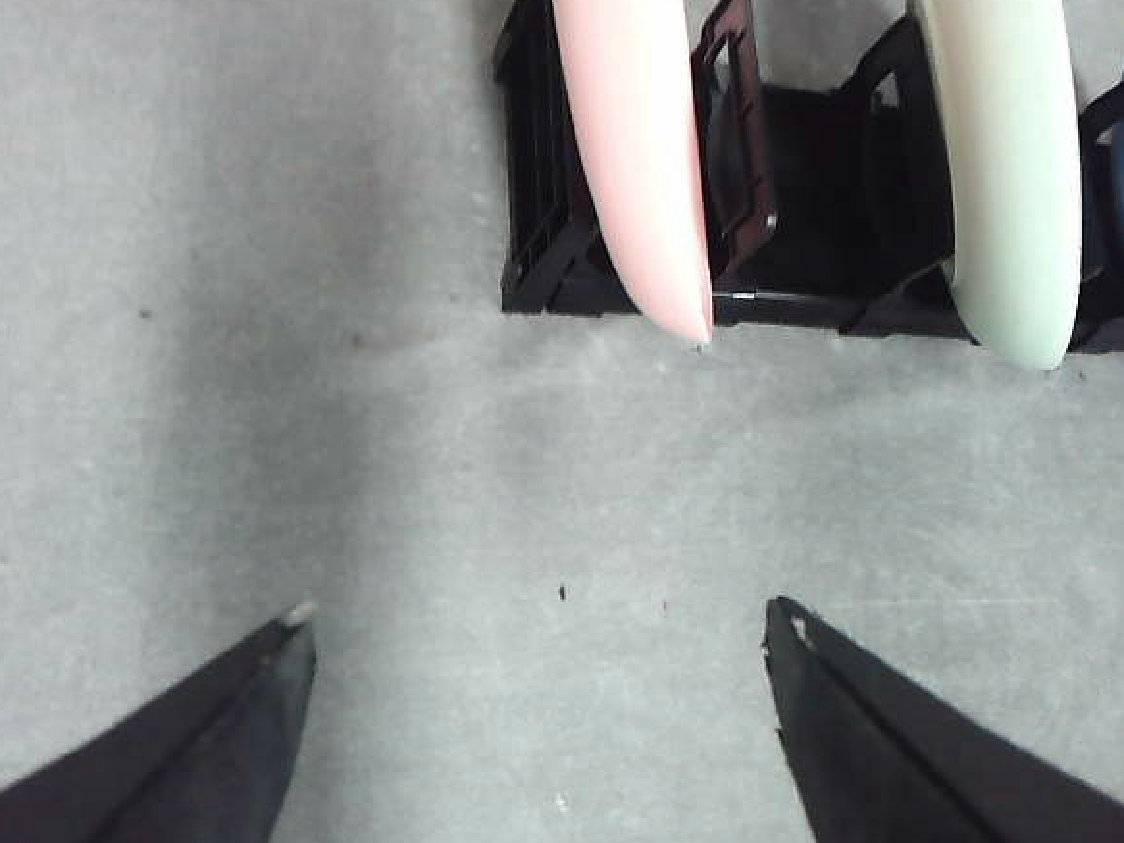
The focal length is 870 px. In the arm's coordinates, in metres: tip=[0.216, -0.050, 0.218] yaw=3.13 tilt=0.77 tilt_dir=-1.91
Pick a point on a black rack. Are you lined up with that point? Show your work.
Black rack: at (824, 185)
Spot straight below the gripper: (378, 701)
Error right in the image ≈ 0.188 m
Error up in the image ≈ 0.228 m
Image right, in the arm's axes = (cos(yaw), sin(yaw)) = (cos(3.13), sin(3.13)) = (-1.000, 0.012)
Image up, in the arm's axes = (-sin(yaw), cos(yaw)) = (-0.012, -1.000)
Move = error right * image right + error up * image up = 0.188 * (-1.000, 0.012) + 0.228 * (-0.012, -1.000) = (-0.191, -0.226) m
Target = tip + move = (0.216, -0.050) + (-0.191, -0.226) = (0.025, -0.276) m
Distance to move = sqrt((-0.191)^2 + (-0.226)^2) = 0.296 m
Lined up (within 0.02 m)? 0.296 >= 0.02, so no
